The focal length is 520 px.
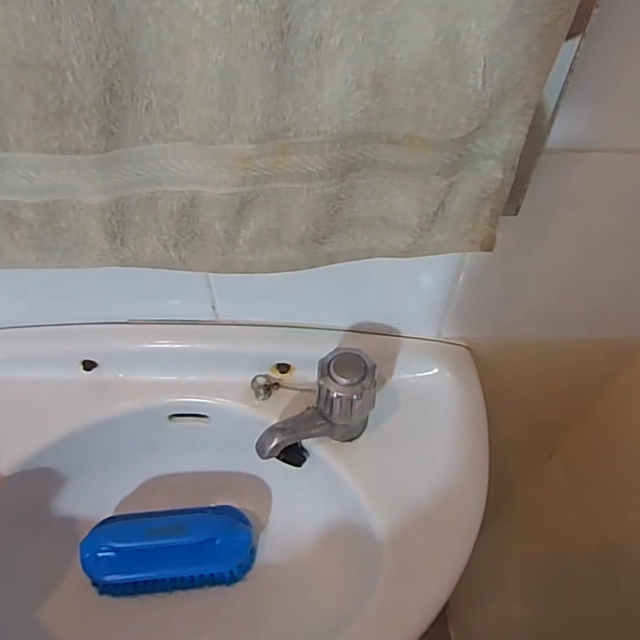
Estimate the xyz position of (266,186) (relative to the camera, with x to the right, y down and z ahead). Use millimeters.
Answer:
(-30, -74, 290)

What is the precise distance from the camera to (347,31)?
0.226m

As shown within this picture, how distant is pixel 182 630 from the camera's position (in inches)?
18.39

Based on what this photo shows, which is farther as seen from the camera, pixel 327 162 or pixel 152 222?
pixel 152 222

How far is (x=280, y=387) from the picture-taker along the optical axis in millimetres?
471

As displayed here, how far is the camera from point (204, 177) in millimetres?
285

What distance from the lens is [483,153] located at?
27.7 cm

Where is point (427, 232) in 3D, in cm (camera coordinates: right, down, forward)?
(6.6, -5.4, 32.1)

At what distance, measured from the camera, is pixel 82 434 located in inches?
18.32

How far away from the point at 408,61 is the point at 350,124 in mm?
39

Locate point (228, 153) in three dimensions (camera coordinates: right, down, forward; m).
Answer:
(-0.047, -0.086, 0.270)

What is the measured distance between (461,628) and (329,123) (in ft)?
4.241

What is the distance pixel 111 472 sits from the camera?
503 millimetres

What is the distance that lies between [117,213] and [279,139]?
0.110m

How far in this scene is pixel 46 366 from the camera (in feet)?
1.479

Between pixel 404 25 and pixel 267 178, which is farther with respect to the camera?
pixel 267 178

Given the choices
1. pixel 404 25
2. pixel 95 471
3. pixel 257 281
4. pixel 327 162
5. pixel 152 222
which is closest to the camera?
pixel 404 25

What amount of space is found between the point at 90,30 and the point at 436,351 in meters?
0.348

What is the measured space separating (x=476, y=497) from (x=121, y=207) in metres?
0.326

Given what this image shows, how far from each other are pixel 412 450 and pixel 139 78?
331 mm

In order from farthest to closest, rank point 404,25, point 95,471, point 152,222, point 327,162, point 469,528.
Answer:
point 95,471, point 469,528, point 152,222, point 327,162, point 404,25

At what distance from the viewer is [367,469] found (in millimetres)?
432

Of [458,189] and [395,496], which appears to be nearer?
[458,189]
